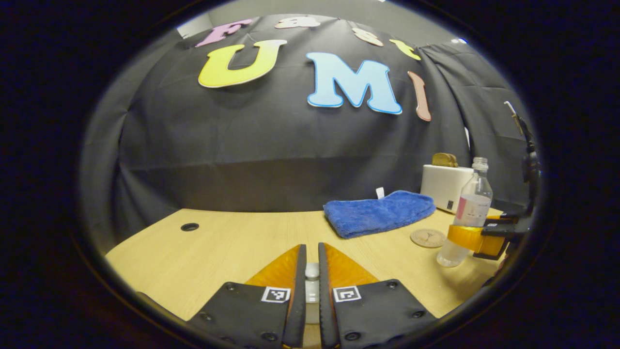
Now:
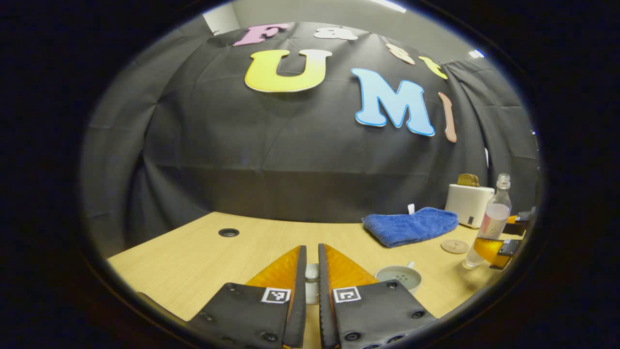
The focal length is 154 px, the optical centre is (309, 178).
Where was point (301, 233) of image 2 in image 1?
[258, 224]
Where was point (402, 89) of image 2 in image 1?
[363, 69]
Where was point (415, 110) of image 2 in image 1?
[378, 89]
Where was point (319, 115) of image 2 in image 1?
[268, 102]
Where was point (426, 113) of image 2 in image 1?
[391, 91]
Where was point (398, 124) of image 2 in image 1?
[357, 103]
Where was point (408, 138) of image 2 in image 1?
[370, 118]
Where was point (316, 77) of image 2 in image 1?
[265, 66]
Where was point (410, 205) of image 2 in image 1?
[379, 189]
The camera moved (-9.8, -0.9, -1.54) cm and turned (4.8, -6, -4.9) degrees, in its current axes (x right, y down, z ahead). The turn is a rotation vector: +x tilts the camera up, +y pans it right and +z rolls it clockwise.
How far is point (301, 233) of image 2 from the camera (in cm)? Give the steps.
Match in image 1: (258, 224)
Lens distortion: too large to triangulate
Depth by eye ~ 42.5 cm
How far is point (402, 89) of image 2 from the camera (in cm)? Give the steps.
Match in image 1: (363, 69)
Lens distortion: too large to triangulate
Depth by eye ~ 48.7 cm
